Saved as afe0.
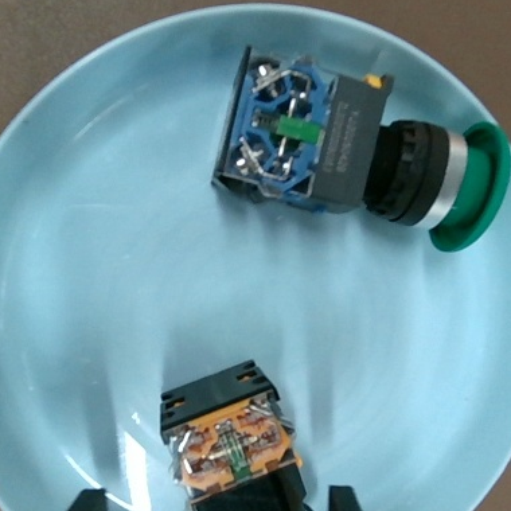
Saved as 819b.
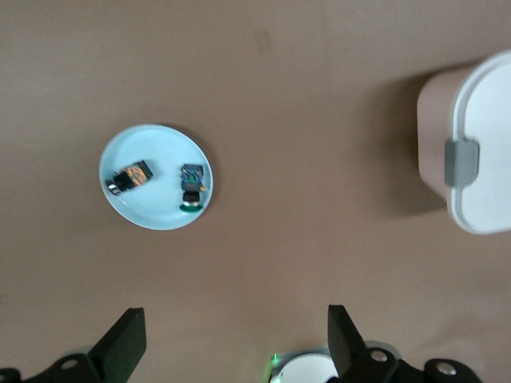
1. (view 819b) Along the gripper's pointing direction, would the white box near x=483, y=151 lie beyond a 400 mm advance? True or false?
False.
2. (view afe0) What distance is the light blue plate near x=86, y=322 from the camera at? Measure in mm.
The camera sees the light blue plate near x=86, y=322 at a depth of 161 mm.
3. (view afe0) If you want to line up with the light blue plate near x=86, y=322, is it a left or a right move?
Measured against the claw, the light blue plate near x=86, y=322 lies left.
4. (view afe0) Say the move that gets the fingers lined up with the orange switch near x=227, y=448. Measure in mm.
Lining up the fingers on the orange switch near x=227, y=448 means moving them 3 mm right and 24 mm up.
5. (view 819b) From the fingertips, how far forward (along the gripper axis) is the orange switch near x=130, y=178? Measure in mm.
Only counting the approach direction, the orange switch near x=130, y=178 is forward of the fingertip plane by 348 mm.
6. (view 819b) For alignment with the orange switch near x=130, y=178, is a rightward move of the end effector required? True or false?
False.
